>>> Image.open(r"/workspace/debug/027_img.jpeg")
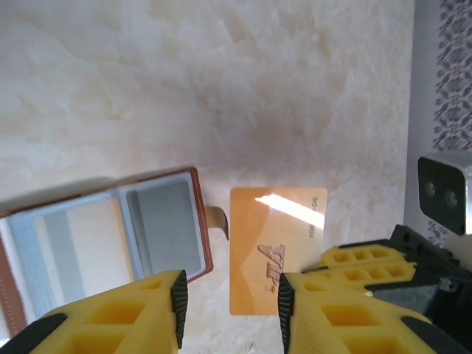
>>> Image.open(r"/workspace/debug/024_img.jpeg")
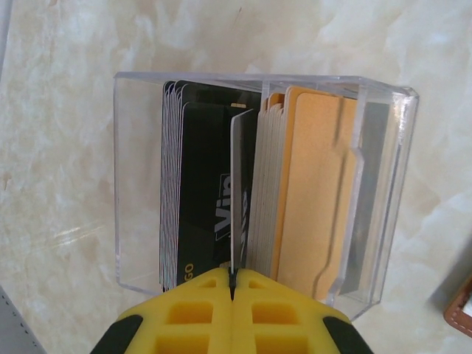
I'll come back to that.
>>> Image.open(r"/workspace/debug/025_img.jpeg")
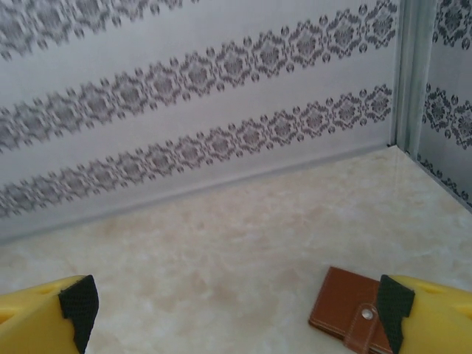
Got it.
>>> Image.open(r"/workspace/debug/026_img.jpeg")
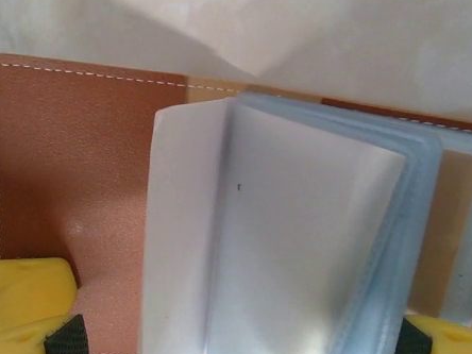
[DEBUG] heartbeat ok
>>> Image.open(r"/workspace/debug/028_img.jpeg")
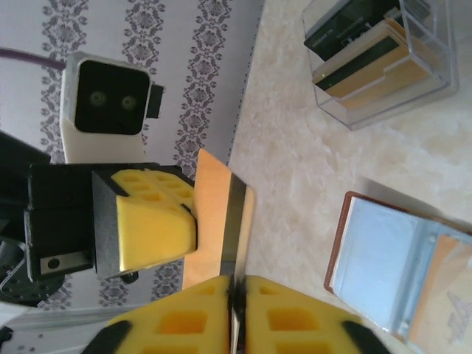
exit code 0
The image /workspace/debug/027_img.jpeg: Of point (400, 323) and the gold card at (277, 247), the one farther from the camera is the gold card at (277, 247).
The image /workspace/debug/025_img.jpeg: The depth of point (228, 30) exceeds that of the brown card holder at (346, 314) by 0.144 m.
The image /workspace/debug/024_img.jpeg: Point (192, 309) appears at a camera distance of 0.073 m.
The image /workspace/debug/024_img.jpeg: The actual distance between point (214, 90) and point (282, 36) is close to 0.067 m.
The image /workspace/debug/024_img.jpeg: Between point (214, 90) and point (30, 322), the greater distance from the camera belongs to point (30, 322).
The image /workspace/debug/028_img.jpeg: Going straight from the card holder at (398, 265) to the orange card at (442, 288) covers 0.034 m.
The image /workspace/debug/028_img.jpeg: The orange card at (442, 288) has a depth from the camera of 0.196 m.
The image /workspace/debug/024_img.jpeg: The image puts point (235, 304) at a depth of 0.070 m.
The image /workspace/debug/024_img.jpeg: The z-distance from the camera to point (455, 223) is 0.125 m.
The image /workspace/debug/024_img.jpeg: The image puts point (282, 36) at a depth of 0.150 m.
